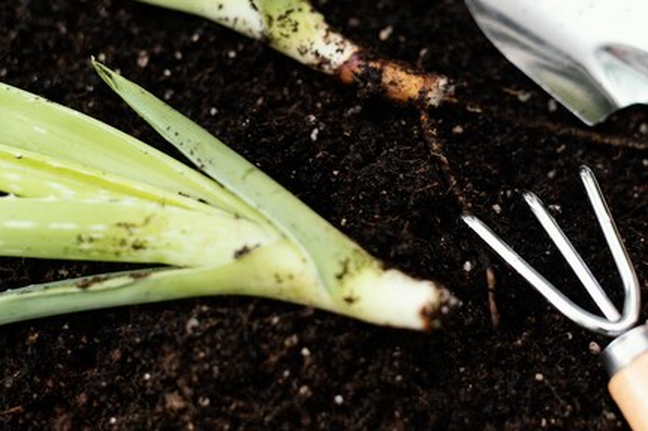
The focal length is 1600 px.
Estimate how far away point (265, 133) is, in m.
0.52
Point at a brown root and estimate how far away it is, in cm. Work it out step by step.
Position in the image: (395, 81)
Edges: (340, 66), (452, 96)
Size in the image = sqrt((452 - 340)**2 + (96 - 66)**2) = 116 px
Real size ~ 3.8 cm
Depth = focal length * real size / size in the image = 1600 * 3.8 / 116 = 52.4 cm
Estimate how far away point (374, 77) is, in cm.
52.1
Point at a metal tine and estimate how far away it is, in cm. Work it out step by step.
Position in the image: (576, 265)
Edges: (463, 216), (638, 319)
Size in the image = sqrt((638 - 463)**2 + (319 - 216)**2) = 203 px
Real size ~ 6.0 cm
Depth = focal length * real size / size in the image = 1600 * 6.0 / 203 = 47.3 cm
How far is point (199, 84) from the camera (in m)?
0.54
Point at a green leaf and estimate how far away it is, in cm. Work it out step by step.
Position in the image: (249, 186)
Edges: (93, 63), (356, 273)
Size in the image = sqrt((356 - 93)**2 + (273 - 63)**2) = 337 px
Real size ~ 10.0 cm
Depth = focal length * real size / size in the image = 1600 * 10.0 / 337 = 47.5 cm
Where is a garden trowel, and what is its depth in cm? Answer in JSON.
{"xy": [632, 65], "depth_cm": 52.3}
